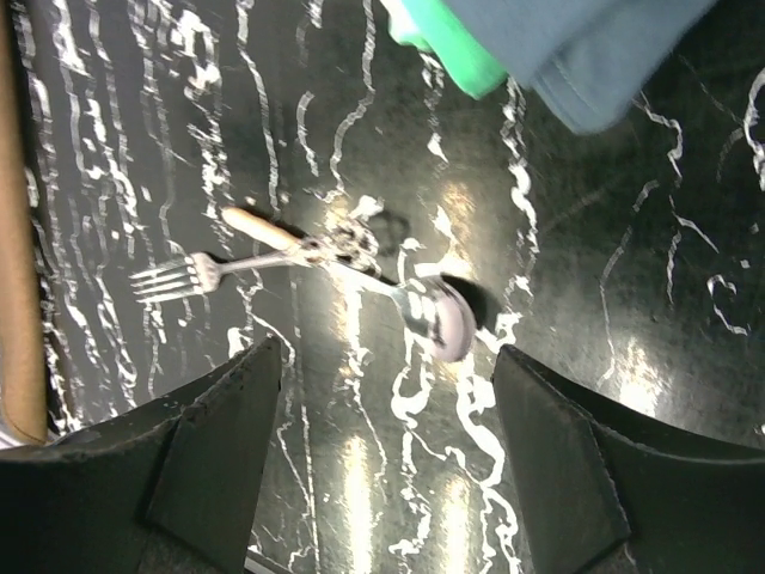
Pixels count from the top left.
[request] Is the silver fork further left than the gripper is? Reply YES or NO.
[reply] YES
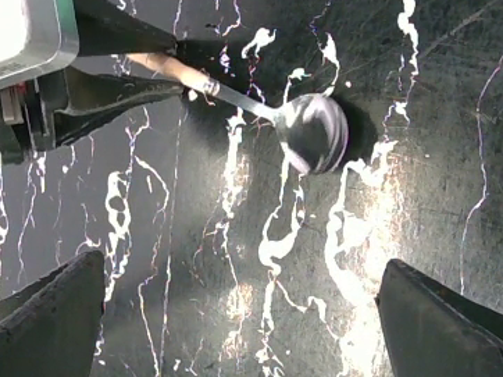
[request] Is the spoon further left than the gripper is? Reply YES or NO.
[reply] NO
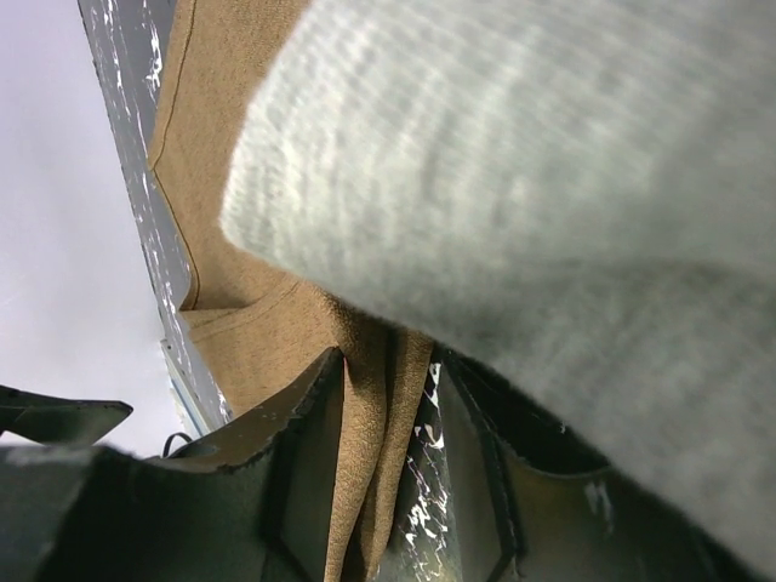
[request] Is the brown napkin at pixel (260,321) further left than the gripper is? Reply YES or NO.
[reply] YES
